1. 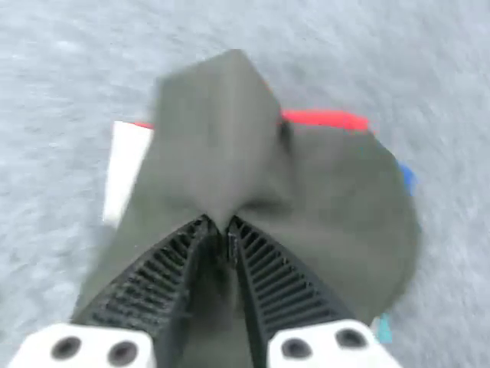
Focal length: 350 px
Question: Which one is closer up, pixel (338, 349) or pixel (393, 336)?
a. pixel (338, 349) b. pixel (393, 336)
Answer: a.

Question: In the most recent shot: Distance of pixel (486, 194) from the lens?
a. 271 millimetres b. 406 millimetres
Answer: a.

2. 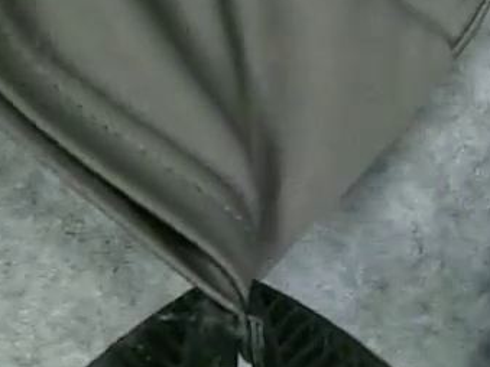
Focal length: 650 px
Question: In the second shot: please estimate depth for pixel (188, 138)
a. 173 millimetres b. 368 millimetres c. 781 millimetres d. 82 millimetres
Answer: a.

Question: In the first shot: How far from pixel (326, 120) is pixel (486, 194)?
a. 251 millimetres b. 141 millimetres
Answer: b.

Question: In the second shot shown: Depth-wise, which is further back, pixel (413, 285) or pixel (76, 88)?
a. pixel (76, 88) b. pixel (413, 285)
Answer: b.

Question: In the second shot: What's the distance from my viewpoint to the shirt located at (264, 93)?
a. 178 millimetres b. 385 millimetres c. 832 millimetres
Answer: a.

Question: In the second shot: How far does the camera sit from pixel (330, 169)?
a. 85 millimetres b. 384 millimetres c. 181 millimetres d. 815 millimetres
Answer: c.

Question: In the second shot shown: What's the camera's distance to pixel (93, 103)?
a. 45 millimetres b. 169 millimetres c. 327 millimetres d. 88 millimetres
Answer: b.

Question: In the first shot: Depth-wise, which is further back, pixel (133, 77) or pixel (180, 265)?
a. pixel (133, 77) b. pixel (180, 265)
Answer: a.

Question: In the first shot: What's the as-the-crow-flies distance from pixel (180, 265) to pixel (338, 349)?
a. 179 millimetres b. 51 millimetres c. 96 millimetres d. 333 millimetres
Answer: b.

